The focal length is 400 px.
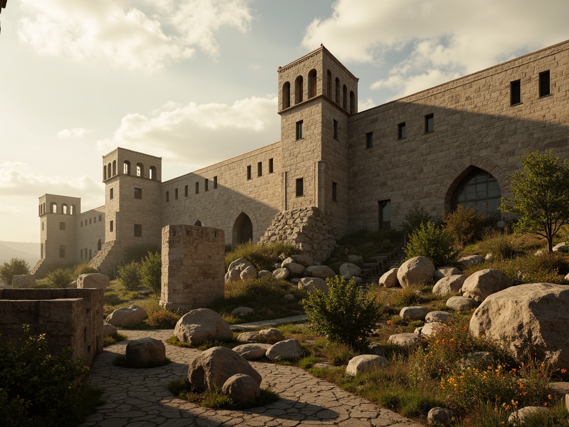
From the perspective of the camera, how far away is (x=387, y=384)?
220 inches

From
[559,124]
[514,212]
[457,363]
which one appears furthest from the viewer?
[559,124]

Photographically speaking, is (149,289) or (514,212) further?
(149,289)

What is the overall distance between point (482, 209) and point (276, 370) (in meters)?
14.8

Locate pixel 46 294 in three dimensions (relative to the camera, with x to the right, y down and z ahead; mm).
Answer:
(-4806, 1634, 8137)

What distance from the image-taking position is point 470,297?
33.9ft

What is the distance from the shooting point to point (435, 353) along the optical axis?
624 cm

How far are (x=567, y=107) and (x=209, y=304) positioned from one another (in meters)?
16.1

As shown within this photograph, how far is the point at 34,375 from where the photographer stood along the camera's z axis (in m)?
4.26

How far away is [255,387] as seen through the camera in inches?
209

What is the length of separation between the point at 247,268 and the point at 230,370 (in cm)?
1084

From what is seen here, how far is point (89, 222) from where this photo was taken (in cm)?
4419

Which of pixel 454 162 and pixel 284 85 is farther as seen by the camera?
pixel 284 85

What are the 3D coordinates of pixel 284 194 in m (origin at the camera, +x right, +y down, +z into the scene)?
(0.02, -1.06, 22.36)

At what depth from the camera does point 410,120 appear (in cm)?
2033

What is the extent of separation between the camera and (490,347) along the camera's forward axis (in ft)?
20.4

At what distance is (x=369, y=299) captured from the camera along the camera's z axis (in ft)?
26.9

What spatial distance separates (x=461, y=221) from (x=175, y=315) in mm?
12116

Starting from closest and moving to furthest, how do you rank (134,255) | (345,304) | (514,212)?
(345,304) < (514,212) < (134,255)

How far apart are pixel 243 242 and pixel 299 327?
17977 millimetres

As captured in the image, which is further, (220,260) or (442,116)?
(442,116)

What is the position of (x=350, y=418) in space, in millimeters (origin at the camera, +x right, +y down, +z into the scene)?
(790, 2452, 4744)

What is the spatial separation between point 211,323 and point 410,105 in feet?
52.9
